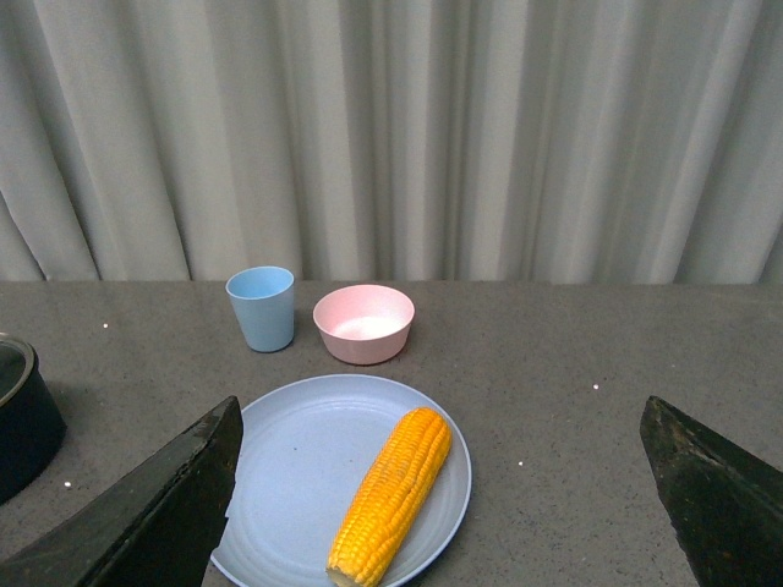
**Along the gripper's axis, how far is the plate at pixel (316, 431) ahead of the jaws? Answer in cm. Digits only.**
26.4

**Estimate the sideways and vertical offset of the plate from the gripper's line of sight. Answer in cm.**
left by 8.2 and down by 27.3

